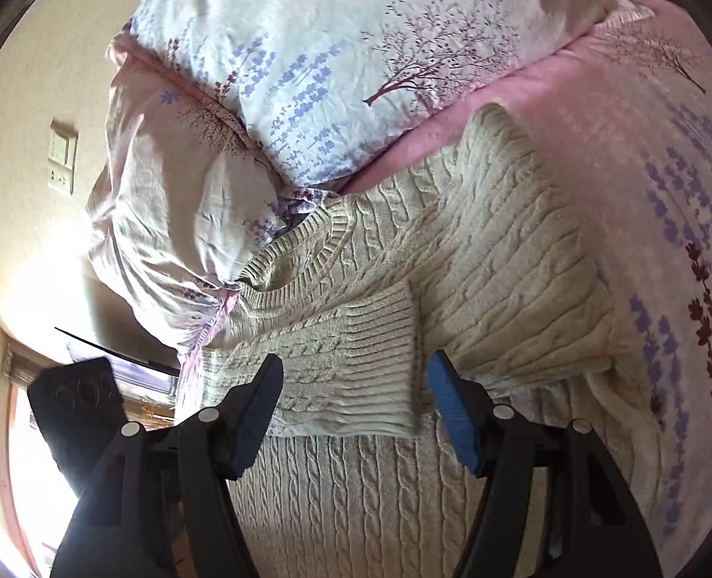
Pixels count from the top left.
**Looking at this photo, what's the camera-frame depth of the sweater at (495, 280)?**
That's 0.117 m.

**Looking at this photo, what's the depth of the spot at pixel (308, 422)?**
That's 0.177 m.

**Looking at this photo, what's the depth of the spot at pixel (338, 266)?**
That's 0.247 m.

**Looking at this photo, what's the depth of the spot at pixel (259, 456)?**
That's 0.239 m.

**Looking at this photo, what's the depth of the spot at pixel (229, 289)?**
That's 0.438 m.

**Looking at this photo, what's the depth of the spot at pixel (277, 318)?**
That's 0.298 m.

